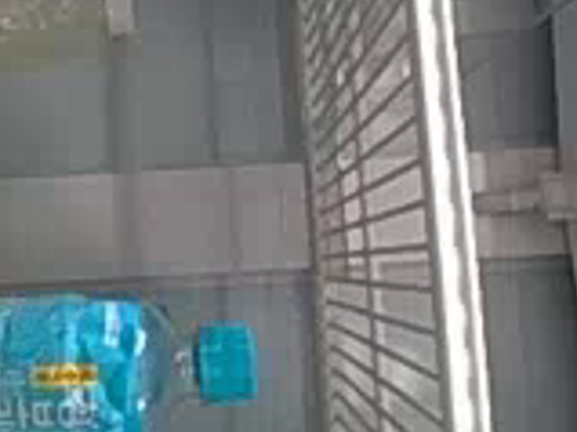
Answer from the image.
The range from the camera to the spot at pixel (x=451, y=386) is 283 millimetres.
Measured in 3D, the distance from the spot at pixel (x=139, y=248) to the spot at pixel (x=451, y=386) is 370 millimetres.
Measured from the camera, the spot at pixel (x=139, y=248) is 609 millimetres away.
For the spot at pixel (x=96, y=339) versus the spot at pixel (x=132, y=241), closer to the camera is the spot at pixel (x=96, y=339).
